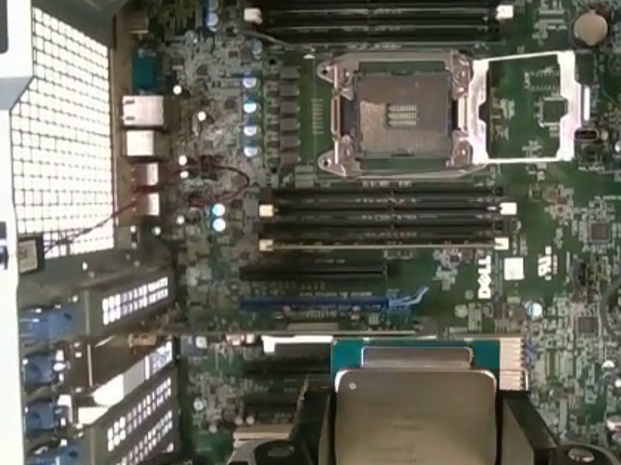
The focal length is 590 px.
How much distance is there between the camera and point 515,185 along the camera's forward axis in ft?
1.149

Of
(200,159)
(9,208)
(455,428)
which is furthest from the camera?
(200,159)

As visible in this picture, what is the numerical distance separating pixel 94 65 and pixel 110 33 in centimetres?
3.0

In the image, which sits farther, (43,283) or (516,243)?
(516,243)

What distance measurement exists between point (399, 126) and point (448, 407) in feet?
0.758

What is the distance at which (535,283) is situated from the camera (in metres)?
0.353

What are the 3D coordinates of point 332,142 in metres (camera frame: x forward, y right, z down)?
(0.360, 0.014, -0.055)

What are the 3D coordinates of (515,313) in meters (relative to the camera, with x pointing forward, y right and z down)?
(0.355, 0.128, 0.050)

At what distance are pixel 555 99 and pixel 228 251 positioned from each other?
22.1 cm

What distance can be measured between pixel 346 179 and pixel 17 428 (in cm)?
21.3

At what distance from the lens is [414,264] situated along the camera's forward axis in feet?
1.180

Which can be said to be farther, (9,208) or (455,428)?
(9,208)

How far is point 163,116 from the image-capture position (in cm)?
34.2

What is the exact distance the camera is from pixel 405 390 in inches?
6.04

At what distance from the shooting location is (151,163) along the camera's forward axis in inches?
14.21

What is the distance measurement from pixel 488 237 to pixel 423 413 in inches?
8.53

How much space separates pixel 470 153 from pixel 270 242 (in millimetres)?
131

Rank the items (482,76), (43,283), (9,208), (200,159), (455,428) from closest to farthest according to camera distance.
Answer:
1. (455,428)
2. (9,208)
3. (43,283)
4. (482,76)
5. (200,159)

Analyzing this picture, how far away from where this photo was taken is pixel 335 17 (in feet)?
1.163

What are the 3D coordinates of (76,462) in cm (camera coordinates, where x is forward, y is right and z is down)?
(26.8, -10.3, 10.2)

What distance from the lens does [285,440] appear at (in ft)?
0.395

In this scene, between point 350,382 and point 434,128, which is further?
point 434,128

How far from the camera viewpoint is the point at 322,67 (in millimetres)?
359
